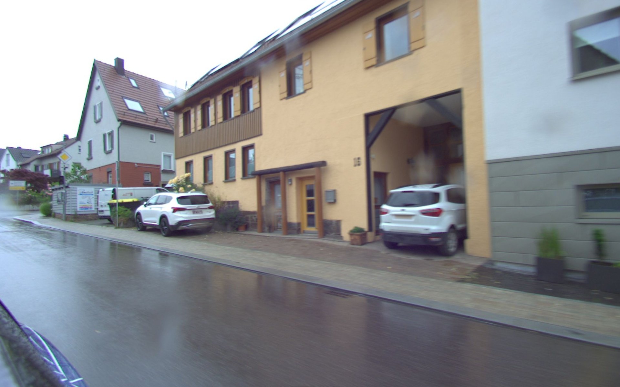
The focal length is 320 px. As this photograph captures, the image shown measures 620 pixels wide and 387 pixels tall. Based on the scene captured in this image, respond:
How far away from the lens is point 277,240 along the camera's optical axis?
10.7 m

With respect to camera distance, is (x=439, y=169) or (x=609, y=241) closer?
(x=609, y=241)

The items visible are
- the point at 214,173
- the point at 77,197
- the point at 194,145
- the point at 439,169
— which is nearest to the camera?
the point at 439,169

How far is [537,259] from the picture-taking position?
6022 millimetres

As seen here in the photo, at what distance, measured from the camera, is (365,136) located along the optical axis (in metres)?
9.63

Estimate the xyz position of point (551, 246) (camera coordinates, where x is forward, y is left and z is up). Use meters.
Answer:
(5.63, -4.30, -0.91)

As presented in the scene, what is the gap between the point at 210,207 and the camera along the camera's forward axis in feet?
42.3

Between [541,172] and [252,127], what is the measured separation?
10111 millimetres

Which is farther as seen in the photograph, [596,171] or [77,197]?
[77,197]

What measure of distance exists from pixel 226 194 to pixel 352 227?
7.08 metres

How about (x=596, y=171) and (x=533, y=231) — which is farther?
(x=533, y=231)

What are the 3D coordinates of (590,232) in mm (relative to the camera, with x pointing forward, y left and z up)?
(5552, -4907, -675)

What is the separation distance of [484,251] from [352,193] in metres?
3.88

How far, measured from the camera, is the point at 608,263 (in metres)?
5.17

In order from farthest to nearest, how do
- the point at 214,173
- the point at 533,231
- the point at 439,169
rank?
the point at 214,173 → the point at 439,169 → the point at 533,231

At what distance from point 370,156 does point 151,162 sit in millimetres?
21367

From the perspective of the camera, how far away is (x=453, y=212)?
7576 millimetres

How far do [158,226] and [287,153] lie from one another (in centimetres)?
581

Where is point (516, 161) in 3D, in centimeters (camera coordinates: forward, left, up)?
(632, -414, 60)

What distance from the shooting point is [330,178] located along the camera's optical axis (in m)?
10.4

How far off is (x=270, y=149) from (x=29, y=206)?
37.8 m

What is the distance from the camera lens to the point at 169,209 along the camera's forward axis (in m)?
12.1

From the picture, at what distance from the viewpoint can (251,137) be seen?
13.5m
